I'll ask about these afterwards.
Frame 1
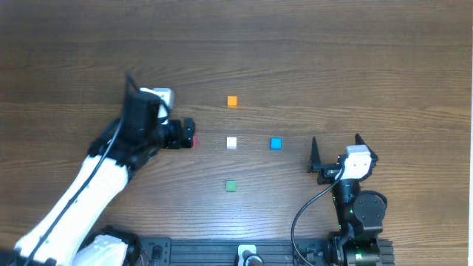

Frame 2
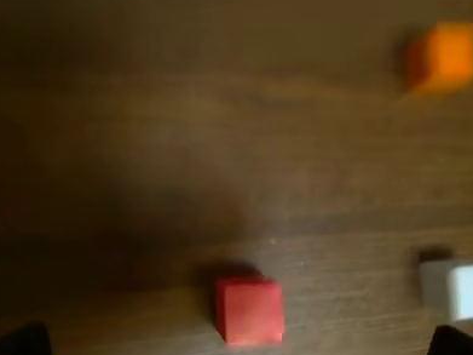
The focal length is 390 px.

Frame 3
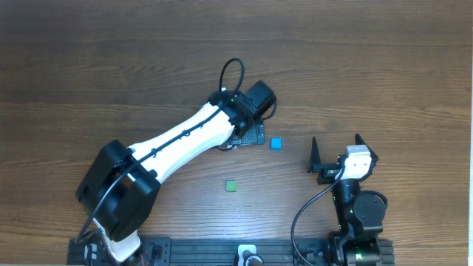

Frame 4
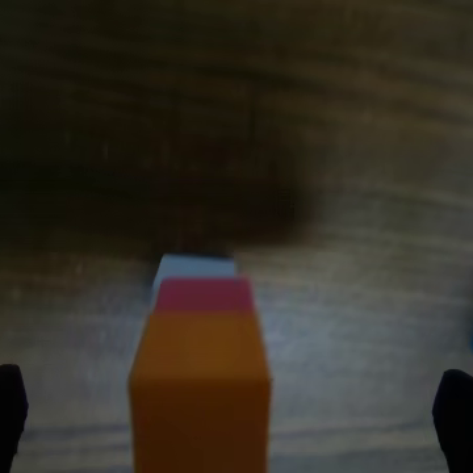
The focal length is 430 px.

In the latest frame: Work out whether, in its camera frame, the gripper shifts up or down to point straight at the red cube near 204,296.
Up
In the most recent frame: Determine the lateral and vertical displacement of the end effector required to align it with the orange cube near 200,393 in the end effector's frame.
Left: 0.004 m / up: 0.015 m
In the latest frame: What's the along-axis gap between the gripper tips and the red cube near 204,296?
Around 0.019 m
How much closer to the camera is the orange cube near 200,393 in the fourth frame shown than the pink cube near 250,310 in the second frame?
0.098 m
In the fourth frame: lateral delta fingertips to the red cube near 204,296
Left: 0.007 m
